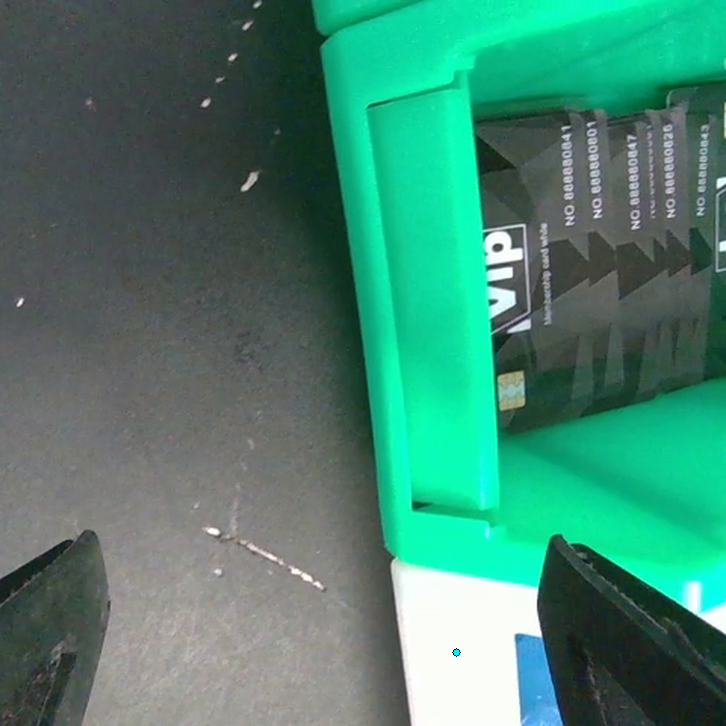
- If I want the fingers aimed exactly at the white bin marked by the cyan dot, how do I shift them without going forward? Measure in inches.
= 1.3 right; 2.2 down
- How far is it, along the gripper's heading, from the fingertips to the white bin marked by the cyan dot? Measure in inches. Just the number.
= 1.2
